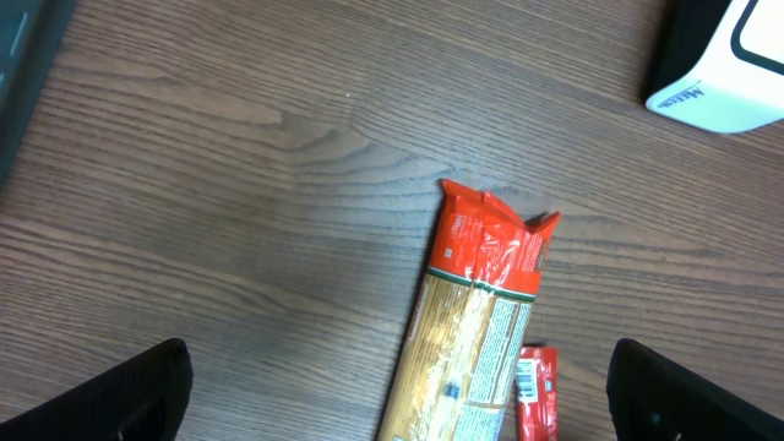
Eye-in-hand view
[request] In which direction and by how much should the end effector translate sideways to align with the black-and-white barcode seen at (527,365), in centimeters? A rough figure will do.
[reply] Right 11 cm
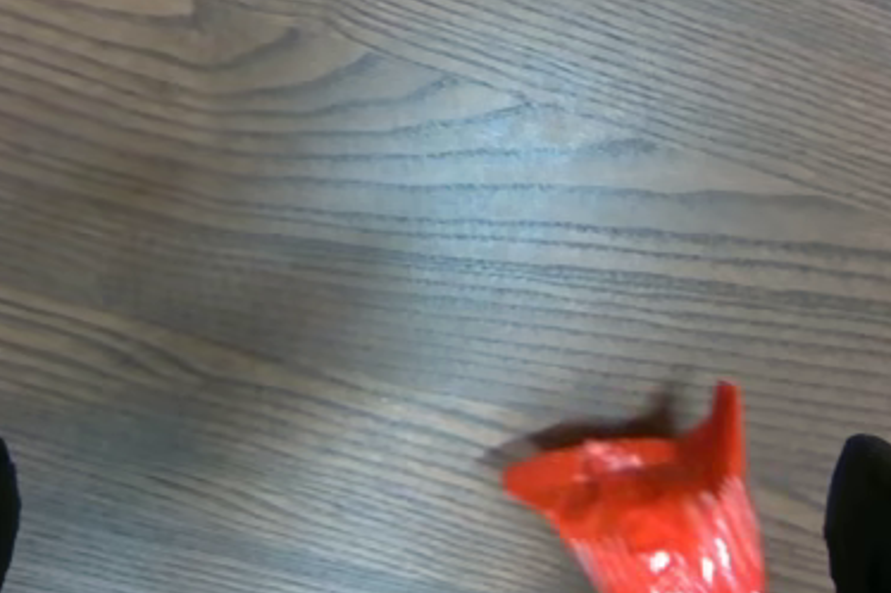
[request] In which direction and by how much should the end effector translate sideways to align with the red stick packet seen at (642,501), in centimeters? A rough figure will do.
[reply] Right 9 cm
